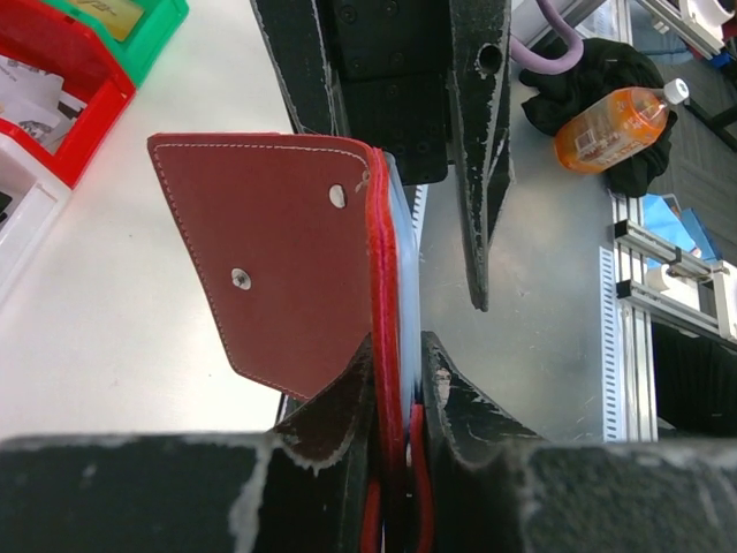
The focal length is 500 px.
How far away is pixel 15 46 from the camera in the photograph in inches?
18.26

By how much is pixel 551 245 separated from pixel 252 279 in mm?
652

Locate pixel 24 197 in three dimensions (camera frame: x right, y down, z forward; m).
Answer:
(-0.268, -0.062, 0.410)

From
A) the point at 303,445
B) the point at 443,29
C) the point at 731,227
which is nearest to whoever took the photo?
the point at 303,445

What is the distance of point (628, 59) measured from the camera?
2.687 feet

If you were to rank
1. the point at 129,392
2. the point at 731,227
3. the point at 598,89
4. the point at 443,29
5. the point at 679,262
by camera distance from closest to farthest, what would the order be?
the point at 443,29 < the point at 129,392 < the point at 598,89 < the point at 679,262 < the point at 731,227

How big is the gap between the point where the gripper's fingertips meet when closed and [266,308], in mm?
55

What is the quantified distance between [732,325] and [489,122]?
947mm

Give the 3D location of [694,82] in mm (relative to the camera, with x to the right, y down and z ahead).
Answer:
(2238, -1332, 3220)

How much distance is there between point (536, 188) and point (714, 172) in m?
2.960

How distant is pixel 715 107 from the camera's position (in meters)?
3.266

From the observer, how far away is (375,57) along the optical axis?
0.585 feet

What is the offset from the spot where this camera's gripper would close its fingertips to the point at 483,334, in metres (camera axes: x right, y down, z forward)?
(0.138, 0.056, 0.482)

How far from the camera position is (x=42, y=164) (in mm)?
411

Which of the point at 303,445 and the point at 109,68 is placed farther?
the point at 109,68

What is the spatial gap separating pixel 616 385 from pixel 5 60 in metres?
0.820

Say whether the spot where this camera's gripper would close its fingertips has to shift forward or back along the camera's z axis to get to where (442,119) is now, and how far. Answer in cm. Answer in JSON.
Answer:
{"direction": "forward", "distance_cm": 4.6}

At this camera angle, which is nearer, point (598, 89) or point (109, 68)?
point (109, 68)

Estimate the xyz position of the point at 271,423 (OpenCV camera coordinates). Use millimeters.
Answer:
(-92, 141, 484)

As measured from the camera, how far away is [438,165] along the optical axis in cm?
20.9

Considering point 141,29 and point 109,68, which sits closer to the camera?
point 109,68

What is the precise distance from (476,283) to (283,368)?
83mm

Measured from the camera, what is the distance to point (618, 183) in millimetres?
846

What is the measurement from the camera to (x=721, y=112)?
3247 mm

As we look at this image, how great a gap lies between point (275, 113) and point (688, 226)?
2245mm

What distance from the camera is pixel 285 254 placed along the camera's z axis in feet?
0.522

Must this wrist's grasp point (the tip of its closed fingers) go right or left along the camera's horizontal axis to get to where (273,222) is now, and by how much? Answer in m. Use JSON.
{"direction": "left", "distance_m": 0.039}
